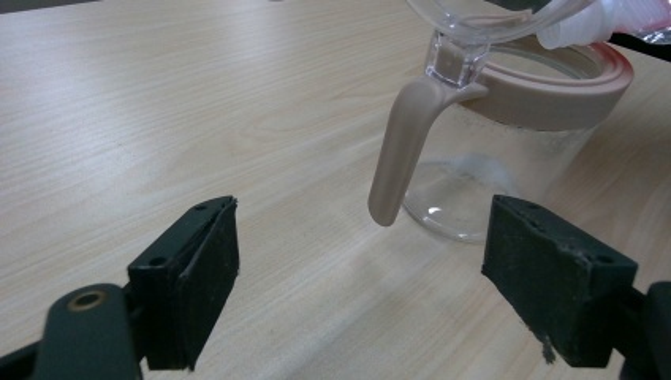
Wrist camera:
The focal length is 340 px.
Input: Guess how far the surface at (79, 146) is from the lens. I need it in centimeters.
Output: Somewhere near 21.9 centimeters.
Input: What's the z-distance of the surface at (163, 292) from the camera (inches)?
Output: Looks like 2.5 inches.
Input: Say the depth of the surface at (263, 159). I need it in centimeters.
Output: Estimated at 22.3 centimeters.
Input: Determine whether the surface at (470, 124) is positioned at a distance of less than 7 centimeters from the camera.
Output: No
